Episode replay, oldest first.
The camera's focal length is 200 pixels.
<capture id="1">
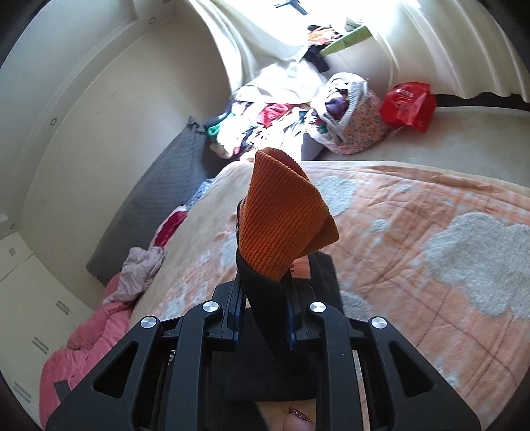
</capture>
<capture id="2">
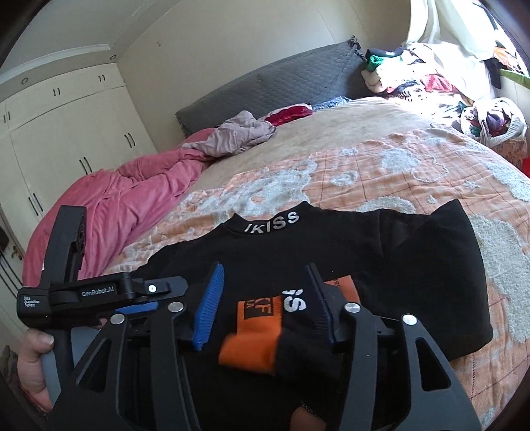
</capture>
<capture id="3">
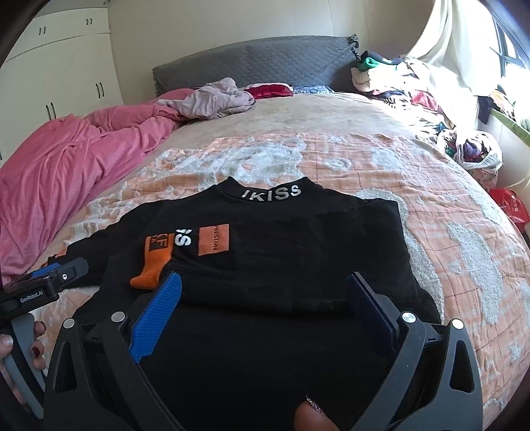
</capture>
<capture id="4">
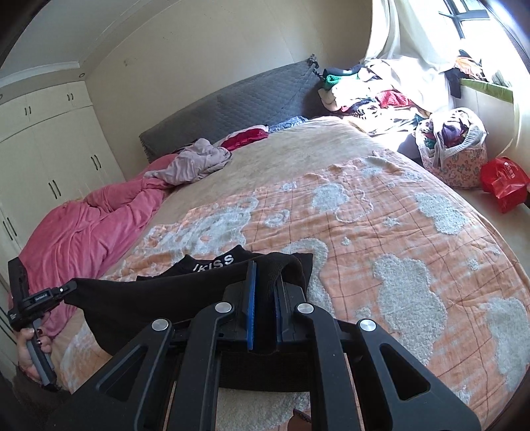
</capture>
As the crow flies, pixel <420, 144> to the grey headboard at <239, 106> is one hundred sixty-five centimetres.
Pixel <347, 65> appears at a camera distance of one hundred fifty-nine centimetres.
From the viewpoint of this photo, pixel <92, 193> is ninety-four centimetres away.
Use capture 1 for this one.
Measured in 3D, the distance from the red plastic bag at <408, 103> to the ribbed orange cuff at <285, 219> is one hundred twenty-six centimetres.
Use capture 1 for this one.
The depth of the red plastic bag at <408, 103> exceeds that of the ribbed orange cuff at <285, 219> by seventy-one centimetres.
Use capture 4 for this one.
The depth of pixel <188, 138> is two hundred centimetres.
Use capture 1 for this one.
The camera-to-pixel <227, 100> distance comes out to two hundred two centimetres.
